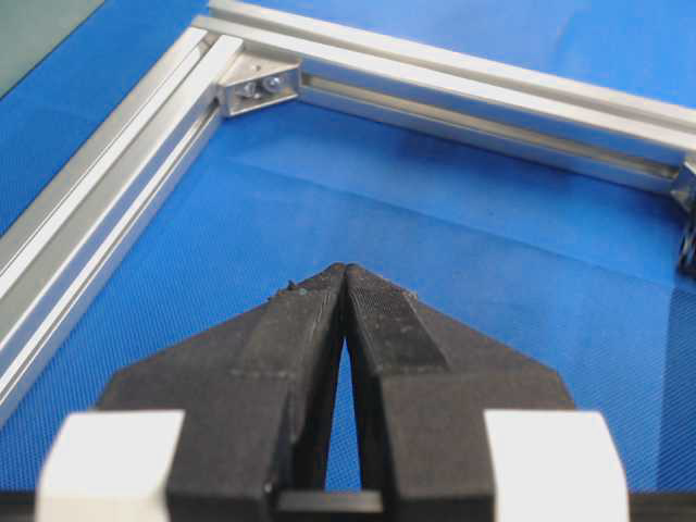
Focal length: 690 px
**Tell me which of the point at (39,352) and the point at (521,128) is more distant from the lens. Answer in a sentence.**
For the point at (39,352) versus the point at (521,128), the deeper object is the point at (521,128).

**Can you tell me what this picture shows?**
A dark two-fingered gripper with white patches points over a bright blue textured surface bordered by silver metal rails.

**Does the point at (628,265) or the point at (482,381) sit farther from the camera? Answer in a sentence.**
Of the two, the point at (628,265) and the point at (482,381), the farther is the point at (628,265).

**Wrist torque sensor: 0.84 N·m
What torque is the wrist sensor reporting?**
0.84 N·m

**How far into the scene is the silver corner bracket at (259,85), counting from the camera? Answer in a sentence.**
The camera's distance to the silver corner bracket at (259,85) comes out to 32.1 centimeters.

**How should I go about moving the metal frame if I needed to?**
Grip its rails firmly and lift evenly.

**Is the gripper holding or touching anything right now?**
It doesn't appear to be holding anything.

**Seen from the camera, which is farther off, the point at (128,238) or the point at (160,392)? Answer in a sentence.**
Ranking the point at (128,238) and the point at (160,392) by depth, the farther comes out as the point at (128,238).

